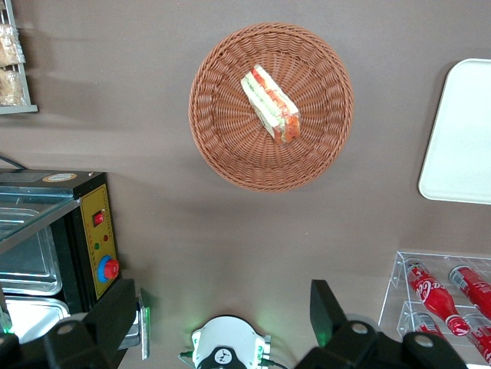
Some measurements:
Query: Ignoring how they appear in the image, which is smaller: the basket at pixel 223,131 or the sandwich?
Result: sandwich
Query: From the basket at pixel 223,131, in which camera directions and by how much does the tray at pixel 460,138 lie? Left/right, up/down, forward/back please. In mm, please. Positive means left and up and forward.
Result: [-457, -18, -20]
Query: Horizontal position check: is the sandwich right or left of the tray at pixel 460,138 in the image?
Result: left
